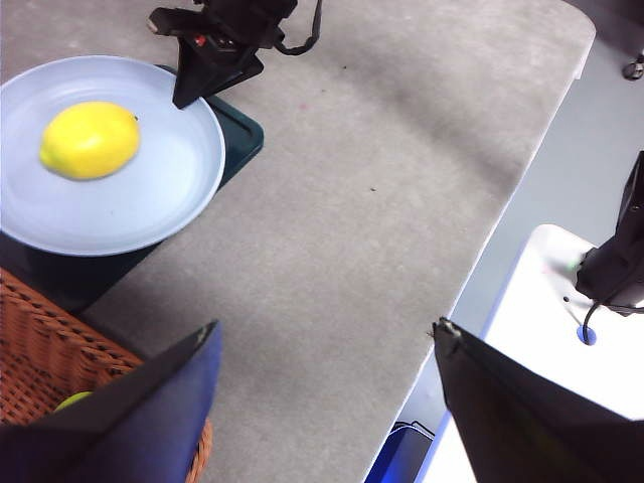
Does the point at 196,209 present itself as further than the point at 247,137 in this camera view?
No

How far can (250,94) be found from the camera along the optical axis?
52.7 cm

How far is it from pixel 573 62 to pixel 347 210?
0.439 m

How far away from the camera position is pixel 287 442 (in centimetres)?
35.1

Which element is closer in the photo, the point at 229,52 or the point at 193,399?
the point at 193,399

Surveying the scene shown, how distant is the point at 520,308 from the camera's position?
1.429ft

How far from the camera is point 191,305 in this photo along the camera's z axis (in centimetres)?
39.2

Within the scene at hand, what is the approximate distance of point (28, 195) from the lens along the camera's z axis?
40.7 cm

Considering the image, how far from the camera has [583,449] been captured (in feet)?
0.226

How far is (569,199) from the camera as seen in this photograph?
5.421 feet

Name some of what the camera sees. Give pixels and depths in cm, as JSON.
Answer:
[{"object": "white stand", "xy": [564, 292], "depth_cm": 45.0}, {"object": "lemon", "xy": [89, 139], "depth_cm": 38.9}, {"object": "plate", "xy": [152, 201], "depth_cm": 42.7}]

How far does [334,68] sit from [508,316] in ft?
1.174

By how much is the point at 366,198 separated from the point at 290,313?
5.99 inches

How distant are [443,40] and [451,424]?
19.84 inches

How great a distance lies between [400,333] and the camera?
0.409 metres

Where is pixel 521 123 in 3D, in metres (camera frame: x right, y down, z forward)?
(0.241, -0.149, 0.575)

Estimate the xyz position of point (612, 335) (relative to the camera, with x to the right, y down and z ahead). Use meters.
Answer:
(0.266, 0.088, 0.433)

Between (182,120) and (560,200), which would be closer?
(182,120)
